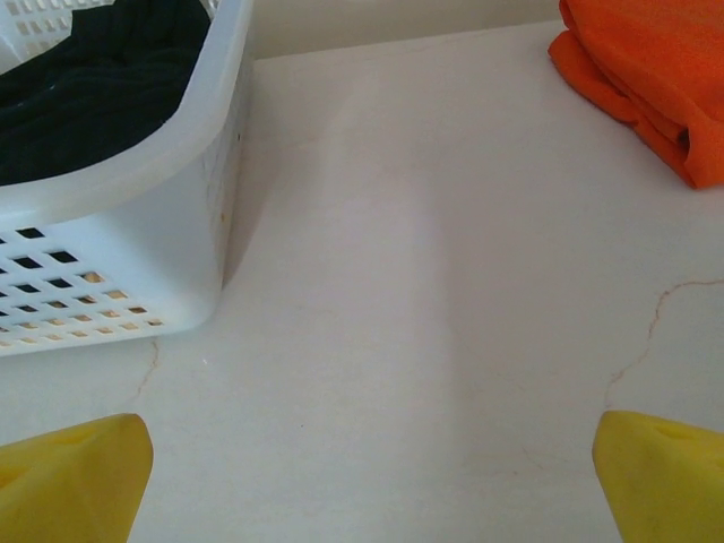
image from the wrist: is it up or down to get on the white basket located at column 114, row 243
Up.
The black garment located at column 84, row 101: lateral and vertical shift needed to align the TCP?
Left: 12.7 centimeters, up: 5.5 centimeters.
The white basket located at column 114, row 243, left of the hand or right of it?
Left.
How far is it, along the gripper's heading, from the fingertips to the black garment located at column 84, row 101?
14.0 centimeters.
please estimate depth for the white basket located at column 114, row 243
12.1 centimeters.
